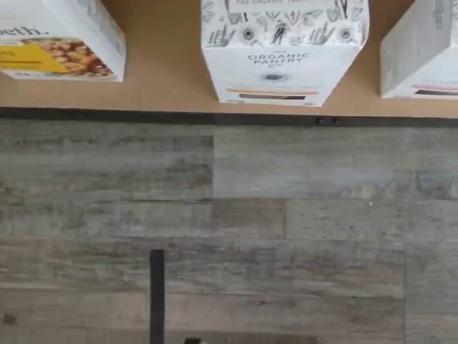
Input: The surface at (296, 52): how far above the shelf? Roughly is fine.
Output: approximately 7 in
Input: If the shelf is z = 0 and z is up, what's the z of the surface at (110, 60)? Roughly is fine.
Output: approximately 2 in
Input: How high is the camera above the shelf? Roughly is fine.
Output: approximately 20 in
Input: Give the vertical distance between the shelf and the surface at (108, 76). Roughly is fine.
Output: approximately 1 in
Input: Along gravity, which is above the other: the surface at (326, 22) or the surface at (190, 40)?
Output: the surface at (326, 22)
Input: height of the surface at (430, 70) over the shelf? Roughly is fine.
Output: approximately 5 in
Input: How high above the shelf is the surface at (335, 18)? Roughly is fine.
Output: approximately 7 in
